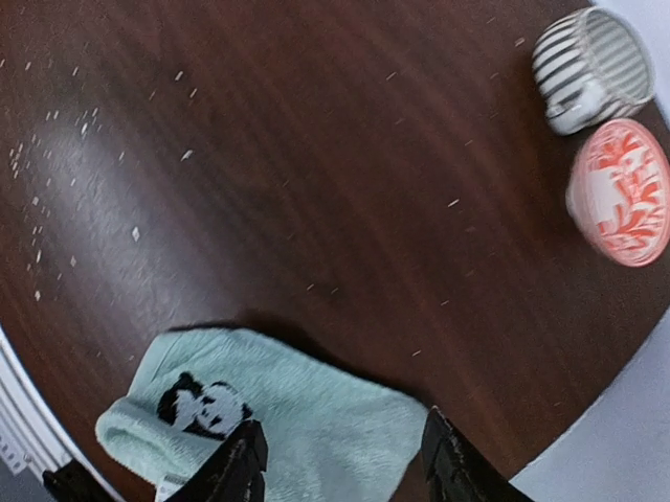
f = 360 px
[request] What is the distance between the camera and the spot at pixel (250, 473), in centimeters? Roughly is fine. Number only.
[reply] 8
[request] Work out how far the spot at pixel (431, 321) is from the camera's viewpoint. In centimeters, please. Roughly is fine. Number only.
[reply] 25
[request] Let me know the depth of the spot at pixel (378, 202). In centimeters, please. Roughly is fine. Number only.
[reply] 25
